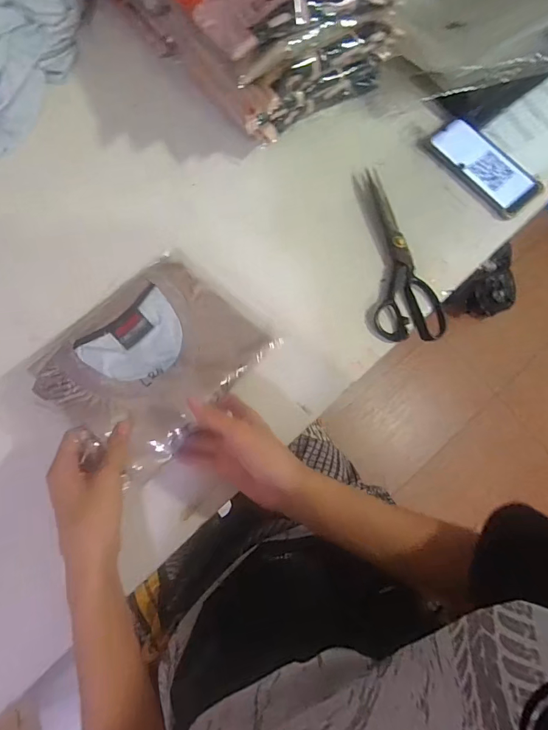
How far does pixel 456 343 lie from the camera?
1.461 m

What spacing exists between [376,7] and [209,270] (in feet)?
1.201

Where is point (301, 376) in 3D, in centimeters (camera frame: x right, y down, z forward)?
(3.2, 1.0, 49.1)

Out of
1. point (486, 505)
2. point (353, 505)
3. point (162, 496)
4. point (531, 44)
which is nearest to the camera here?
point (353, 505)

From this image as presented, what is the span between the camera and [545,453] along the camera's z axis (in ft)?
4.755

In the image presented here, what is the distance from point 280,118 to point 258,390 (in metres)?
0.356

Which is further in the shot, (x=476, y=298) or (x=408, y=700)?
(x=476, y=298)

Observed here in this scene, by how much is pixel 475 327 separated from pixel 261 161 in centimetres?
118.0

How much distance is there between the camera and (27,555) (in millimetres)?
443

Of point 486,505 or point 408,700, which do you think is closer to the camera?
point 408,700

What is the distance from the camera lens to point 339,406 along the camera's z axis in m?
1.397

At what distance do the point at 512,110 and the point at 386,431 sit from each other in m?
0.988

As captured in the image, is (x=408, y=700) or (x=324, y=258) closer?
(x=408, y=700)

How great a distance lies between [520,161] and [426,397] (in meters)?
0.935

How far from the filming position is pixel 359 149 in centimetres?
56.7

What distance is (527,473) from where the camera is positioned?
1427mm

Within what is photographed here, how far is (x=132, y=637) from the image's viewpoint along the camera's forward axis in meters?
0.352

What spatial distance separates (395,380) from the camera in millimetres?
1406

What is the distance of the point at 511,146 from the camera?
59.0 centimetres

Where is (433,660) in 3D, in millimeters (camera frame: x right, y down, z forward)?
(107, 197, 306)

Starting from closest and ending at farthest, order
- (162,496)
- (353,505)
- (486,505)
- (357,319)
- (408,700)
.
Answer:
(408,700)
(353,505)
(162,496)
(357,319)
(486,505)

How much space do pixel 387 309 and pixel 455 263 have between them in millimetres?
126

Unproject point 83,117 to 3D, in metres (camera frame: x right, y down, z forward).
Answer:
(-0.270, -0.352, 0.519)
